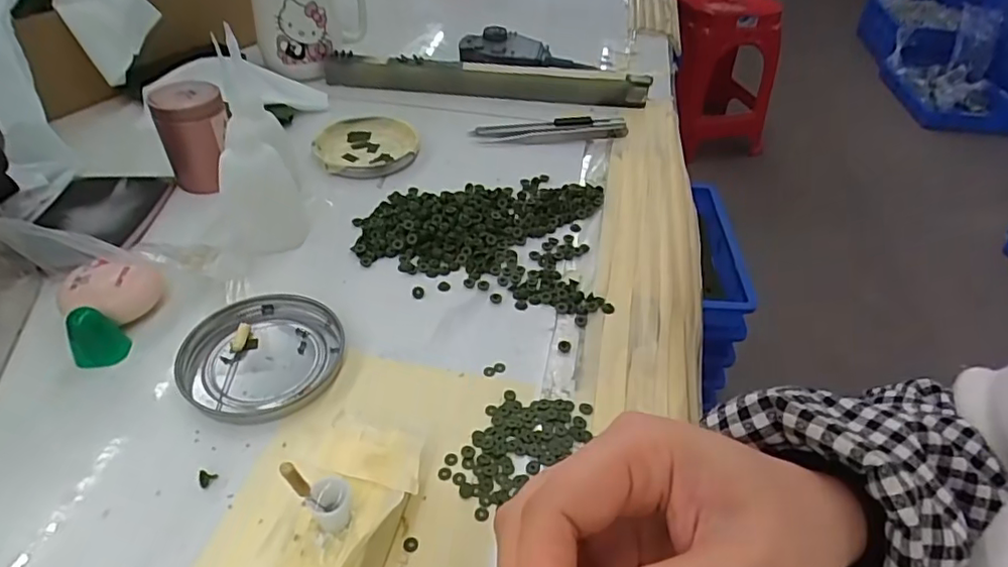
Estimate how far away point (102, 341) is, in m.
0.294
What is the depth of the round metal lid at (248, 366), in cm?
30.3
